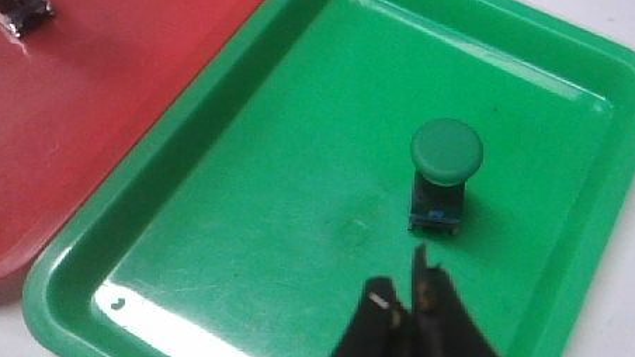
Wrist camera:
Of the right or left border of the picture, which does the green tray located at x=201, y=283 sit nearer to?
left
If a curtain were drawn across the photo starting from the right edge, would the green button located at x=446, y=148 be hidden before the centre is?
yes
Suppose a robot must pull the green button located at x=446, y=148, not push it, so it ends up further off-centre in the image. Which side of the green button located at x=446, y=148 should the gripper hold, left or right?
right
